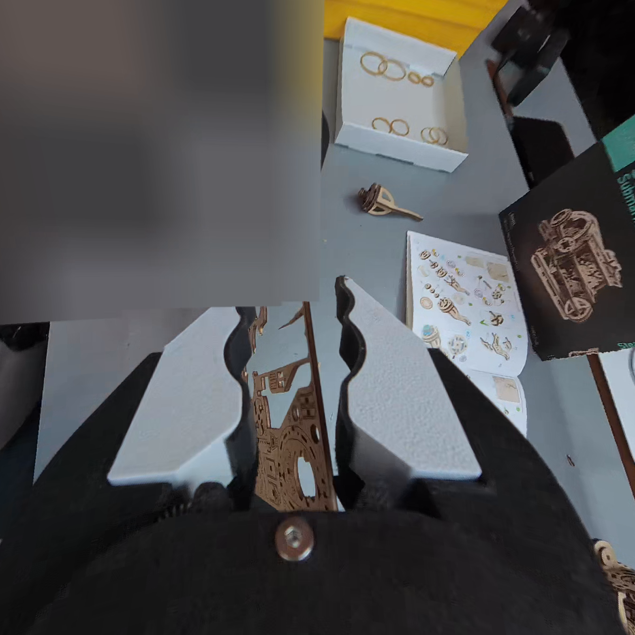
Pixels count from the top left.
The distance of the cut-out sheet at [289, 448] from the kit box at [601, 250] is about 0.359 meters.
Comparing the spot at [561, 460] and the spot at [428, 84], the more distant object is the spot at [428, 84].
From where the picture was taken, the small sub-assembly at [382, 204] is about 0.381 meters away.
